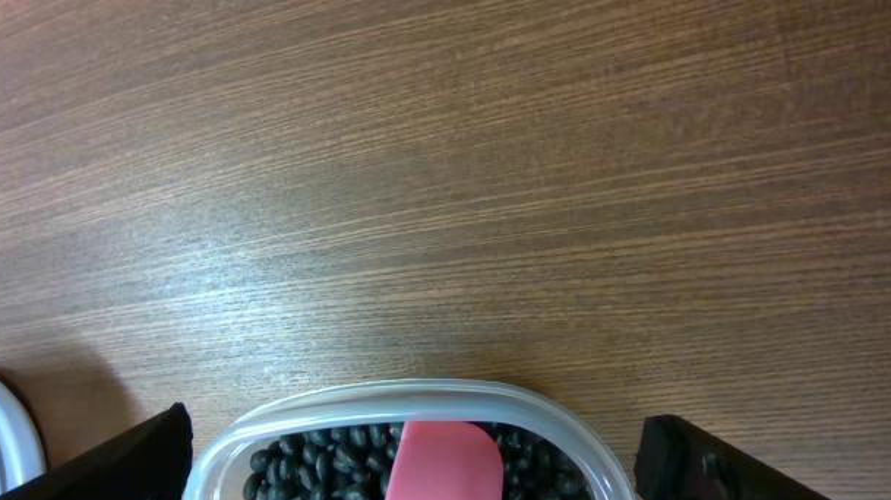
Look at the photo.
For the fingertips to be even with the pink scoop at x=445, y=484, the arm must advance 3.3 centimeters.
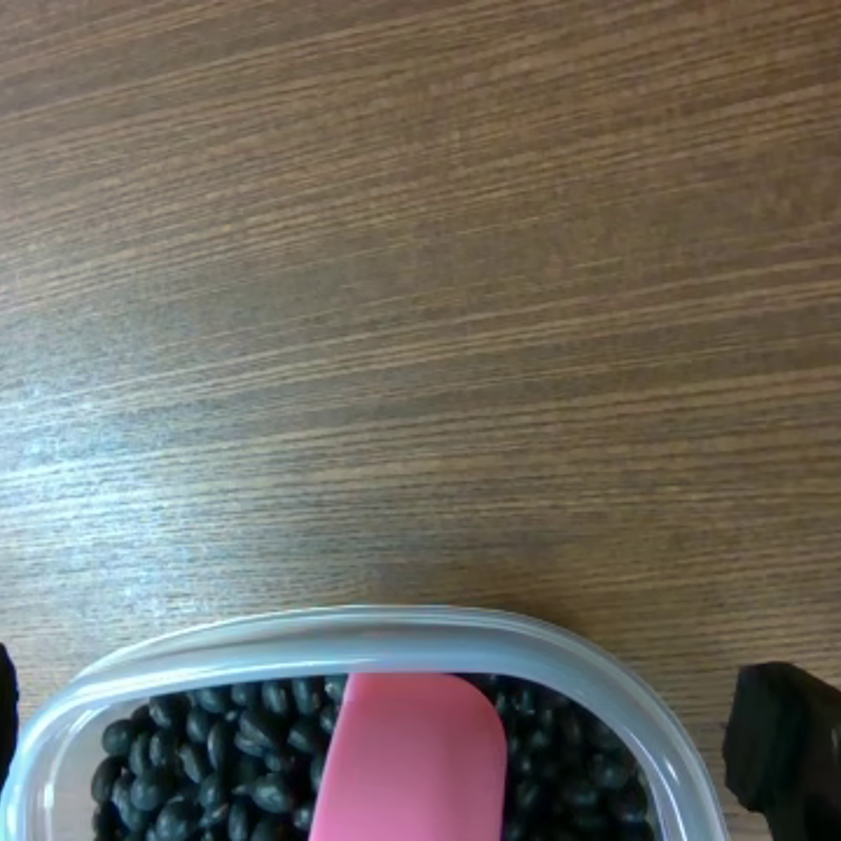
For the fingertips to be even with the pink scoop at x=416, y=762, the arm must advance 3.5 centimeters.
